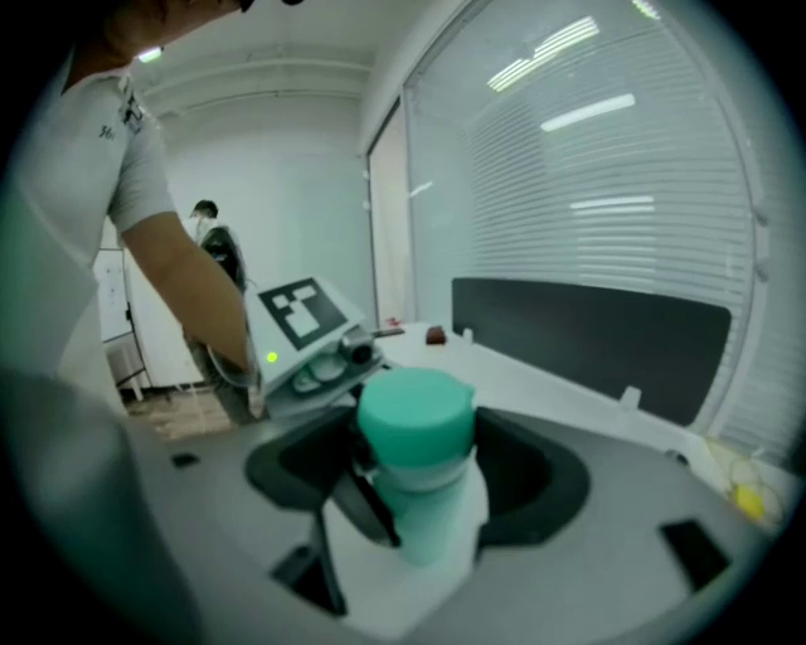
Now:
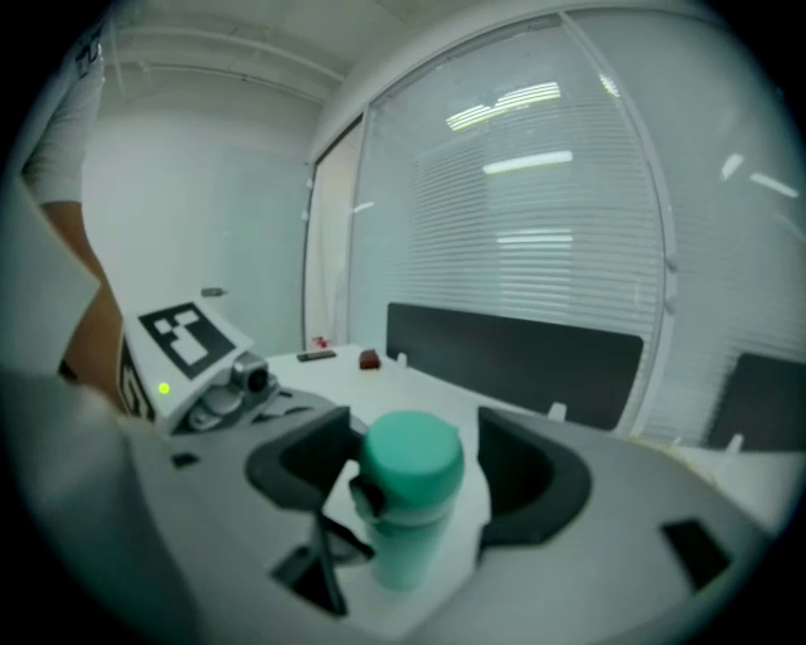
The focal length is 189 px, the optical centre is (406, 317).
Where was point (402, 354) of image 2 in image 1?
[467, 330]
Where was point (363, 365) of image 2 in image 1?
[429, 341]
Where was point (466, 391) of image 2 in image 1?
[535, 369]
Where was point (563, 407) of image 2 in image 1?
[637, 393]
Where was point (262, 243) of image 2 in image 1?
[331, 236]
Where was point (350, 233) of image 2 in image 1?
[411, 215]
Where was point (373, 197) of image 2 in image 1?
[428, 176]
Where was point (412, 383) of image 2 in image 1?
[477, 358]
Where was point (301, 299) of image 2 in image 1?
[372, 283]
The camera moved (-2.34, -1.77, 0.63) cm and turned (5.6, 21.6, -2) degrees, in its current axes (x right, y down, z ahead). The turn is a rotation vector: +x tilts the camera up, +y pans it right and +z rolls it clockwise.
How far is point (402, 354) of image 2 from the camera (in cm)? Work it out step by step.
In image 1: (467, 330)
Lens distortion: small
Corrected for the turn = (467, 330) rotated by (-5.6, -21.6, 2) degrees = (393, 349)
Disparity in x = 393 − 402 = -9 px, too small to triangulate
Depth ≈ 72.8 cm
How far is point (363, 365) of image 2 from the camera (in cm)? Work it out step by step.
In image 1: (429, 341)
Lens distortion: small
Corrected for the turn = (429, 341) rotated by (-5.6, -21.6, 2) degrees = (355, 361)
Disparity in x = 355 − 363 = -8 px, too small to triangulate
Depth ≈ 70.5 cm
